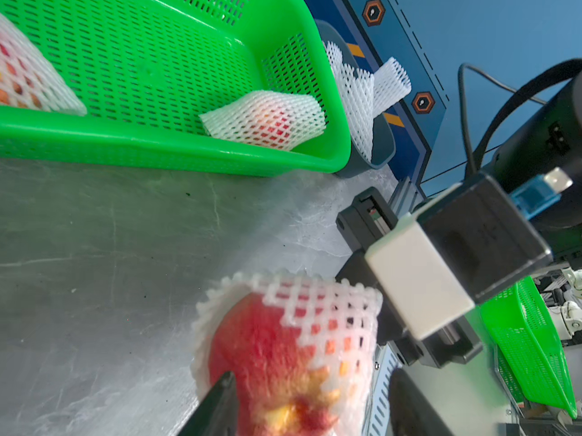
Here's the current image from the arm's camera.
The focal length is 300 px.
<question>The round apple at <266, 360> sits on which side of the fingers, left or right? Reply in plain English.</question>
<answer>Left for the round apple at <266, 360>.</answer>
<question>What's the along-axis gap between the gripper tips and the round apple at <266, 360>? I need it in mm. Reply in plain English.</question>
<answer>About 7 millimeters.</answer>
